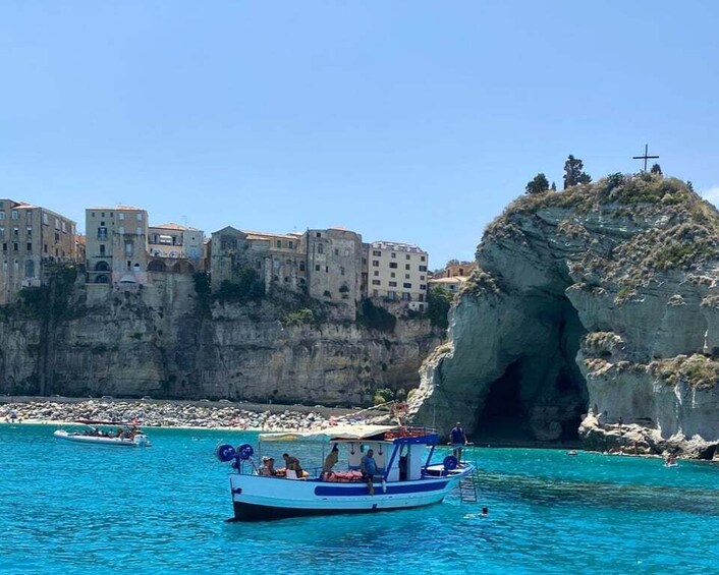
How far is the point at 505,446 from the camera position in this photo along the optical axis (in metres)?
68.8

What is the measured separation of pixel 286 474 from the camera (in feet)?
98.2

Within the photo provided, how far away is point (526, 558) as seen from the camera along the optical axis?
24375 millimetres

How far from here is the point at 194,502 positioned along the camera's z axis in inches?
1320

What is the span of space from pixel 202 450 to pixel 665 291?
3147cm

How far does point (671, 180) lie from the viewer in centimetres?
6394

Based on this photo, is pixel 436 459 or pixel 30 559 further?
pixel 436 459

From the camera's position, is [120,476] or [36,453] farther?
[36,453]

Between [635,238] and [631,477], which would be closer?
[631,477]

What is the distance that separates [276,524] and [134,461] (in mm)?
23562

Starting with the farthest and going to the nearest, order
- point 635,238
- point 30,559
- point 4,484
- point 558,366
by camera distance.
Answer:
point 558,366 → point 635,238 → point 4,484 → point 30,559

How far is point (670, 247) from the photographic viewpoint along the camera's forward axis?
59.2m

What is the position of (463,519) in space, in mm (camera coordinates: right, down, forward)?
(3513, 7814, 30703)

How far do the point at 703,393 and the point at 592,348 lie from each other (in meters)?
10.6

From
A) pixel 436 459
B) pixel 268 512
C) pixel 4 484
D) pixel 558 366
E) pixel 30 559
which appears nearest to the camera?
pixel 30 559

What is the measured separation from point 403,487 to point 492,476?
517 inches

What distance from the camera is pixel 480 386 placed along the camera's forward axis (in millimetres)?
69812

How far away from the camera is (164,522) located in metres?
28.8

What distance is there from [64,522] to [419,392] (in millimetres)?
45652

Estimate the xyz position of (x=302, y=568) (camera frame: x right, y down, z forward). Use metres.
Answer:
(-1.39, 6.92, 22.45)

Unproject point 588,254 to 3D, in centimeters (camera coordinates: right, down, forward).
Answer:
(1592, -227, 6353)

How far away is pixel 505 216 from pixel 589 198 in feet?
20.8

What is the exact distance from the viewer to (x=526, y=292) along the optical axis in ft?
222
